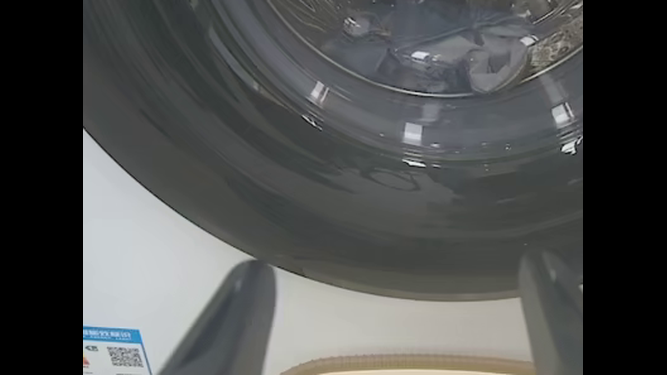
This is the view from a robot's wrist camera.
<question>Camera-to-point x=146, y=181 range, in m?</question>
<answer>0.371</answer>
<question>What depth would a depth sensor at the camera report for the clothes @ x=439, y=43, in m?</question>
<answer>0.417</answer>
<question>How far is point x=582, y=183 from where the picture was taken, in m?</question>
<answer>0.348</answer>
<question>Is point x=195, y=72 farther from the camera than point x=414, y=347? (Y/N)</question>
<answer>N.</answer>
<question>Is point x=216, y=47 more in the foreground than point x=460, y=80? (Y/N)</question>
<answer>Y.</answer>
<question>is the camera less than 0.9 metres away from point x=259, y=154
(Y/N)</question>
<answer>Y.</answer>
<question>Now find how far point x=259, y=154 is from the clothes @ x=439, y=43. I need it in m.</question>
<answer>0.153</answer>
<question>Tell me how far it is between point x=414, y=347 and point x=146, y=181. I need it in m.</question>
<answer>0.244</answer>
